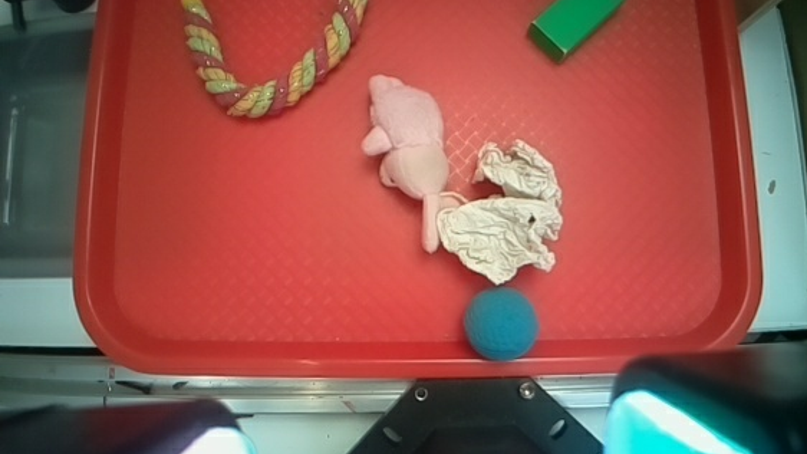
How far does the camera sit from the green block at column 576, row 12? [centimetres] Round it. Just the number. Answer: 30
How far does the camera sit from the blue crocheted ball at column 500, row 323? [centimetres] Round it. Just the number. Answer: 26
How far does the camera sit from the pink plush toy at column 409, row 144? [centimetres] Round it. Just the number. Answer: 27
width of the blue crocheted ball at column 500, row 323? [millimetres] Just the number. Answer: 40
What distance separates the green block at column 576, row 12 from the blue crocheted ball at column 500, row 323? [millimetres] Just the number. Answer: 203
